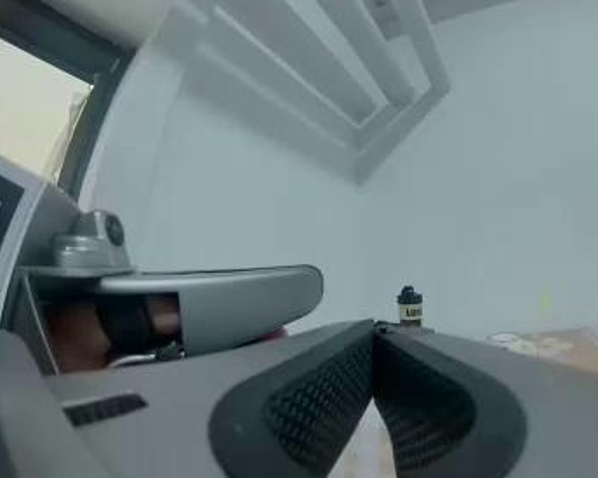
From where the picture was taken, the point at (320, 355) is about eight centimetres away.
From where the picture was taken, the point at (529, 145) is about seventy-three centimetres away.
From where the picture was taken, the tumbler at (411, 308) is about eighty-two centimetres away.
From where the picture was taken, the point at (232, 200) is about seventy-nine centimetres away.
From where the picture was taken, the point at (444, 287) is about ninety-six centimetres away.
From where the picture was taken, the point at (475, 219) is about eighty-nine centimetres away.
